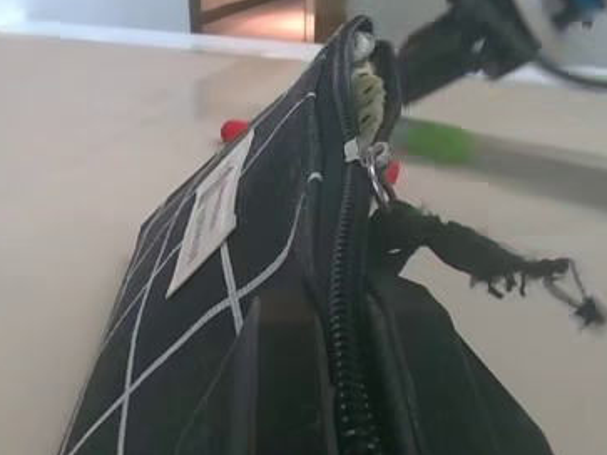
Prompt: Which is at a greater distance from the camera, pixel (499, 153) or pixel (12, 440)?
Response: Pixel (499, 153).

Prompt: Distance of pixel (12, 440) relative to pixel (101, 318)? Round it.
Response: About 7 cm.

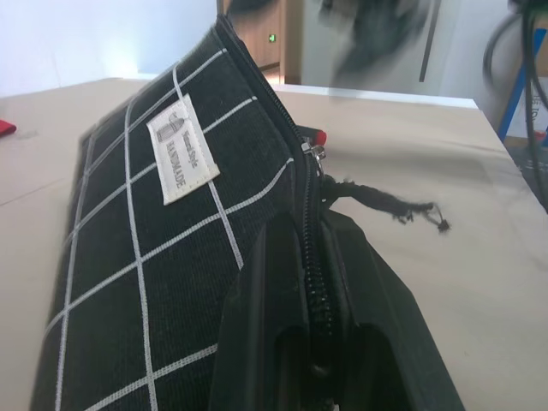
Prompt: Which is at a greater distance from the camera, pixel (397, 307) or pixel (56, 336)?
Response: Pixel (56, 336).

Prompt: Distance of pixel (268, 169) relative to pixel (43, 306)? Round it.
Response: About 14 cm.

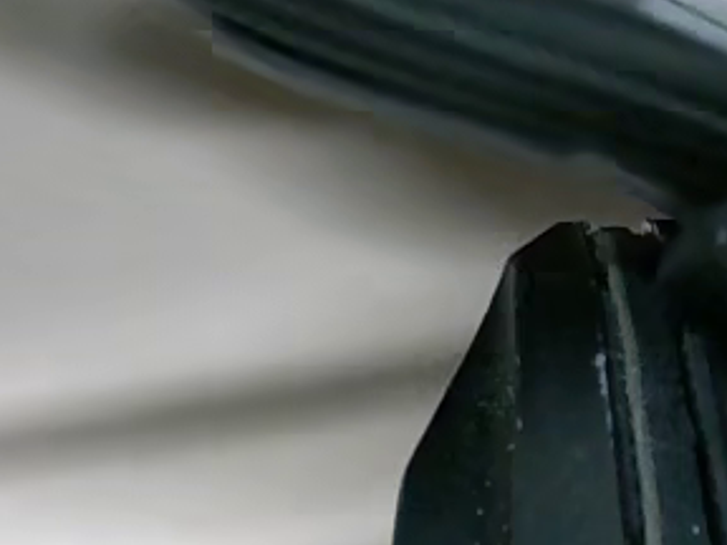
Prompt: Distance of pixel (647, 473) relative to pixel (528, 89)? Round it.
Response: About 4 cm.

